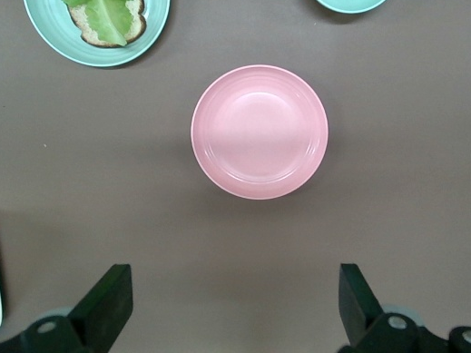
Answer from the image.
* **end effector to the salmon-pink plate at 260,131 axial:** 37.0 cm
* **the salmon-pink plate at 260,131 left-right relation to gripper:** Right
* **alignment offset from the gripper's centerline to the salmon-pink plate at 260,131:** Right 1.2 cm, up 4.2 cm
